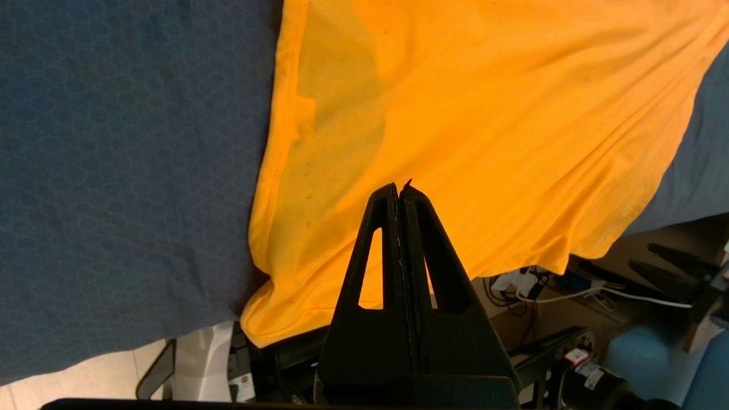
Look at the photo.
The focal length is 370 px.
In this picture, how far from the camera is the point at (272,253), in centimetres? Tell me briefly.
The point at (272,253) sits 23.9 cm from the camera.
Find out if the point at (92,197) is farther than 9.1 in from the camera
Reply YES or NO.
NO
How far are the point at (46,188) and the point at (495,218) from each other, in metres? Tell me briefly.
The 3D distance between the point at (46,188) and the point at (495,218) comes to 0.326 m.
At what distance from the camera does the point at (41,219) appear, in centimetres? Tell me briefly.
Seen from the camera, the point at (41,219) lies at a depth of 17.5 cm.
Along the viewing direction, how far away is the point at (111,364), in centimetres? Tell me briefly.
In camera coordinates, the point at (111,364) has a depth of 78.0 cm.
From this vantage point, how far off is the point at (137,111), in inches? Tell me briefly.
Looking through the camera, the point at (137,111) is about 7.2 in away.
